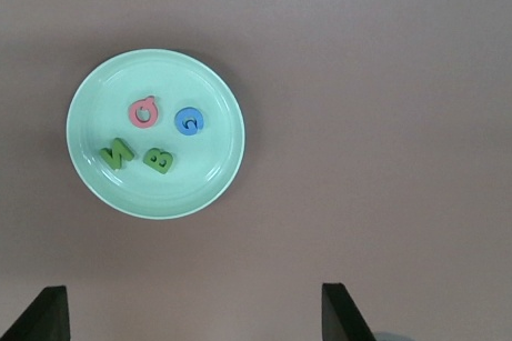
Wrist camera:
How far from the tips of my gripper is the mint plate at [200, 183]? A rough figure will do. Use a full sentence.
Measured at the fingertips, my distance to the mint plate at [200, 183] is 14 in.
